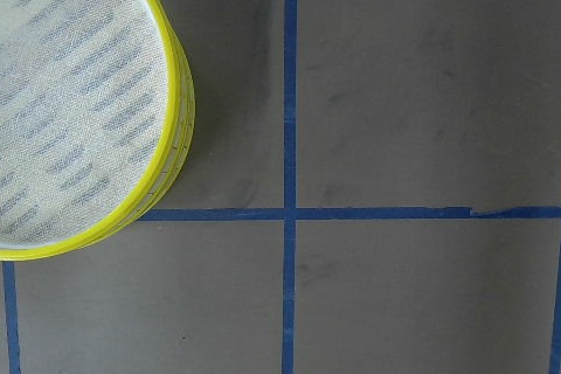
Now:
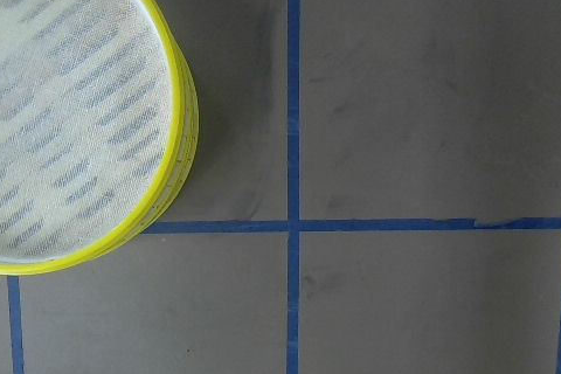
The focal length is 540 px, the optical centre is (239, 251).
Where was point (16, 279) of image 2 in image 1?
[12, 265]
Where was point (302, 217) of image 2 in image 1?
[298, 206]
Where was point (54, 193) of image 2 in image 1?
[49, 179]
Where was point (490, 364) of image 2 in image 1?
[484, 352]
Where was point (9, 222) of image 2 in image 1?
[4, 208]
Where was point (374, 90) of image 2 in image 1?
[371, 78]
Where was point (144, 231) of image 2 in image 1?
[140, 219]
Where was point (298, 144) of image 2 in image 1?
[295, 132]
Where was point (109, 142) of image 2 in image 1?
[104, 128]
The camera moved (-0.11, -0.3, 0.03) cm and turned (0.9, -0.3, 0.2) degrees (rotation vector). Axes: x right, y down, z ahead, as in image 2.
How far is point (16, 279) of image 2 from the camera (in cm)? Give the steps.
Same point in image 1: (12, 265)
Lens distortion: small
Corrected for the turn = (12, 265) rotated by (-0.9, 0.3, -0.2) degrees = (15, 274)
Parallax in y = 274 - 279 = -5 px, too small to triangulate
Depth ≈ 46.7 cm
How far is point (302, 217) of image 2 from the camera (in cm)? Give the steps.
Same point in image 1: (298, 206)
Lens distortion: small
Corrected for the turn = (298, 206) rotated by (-0.9, 0.3, -0.2) degrees = (301, 214)
Parallax in y = 214 - 217 = -3 px, too small to triangulate
Depth ≈ 45.5 cm
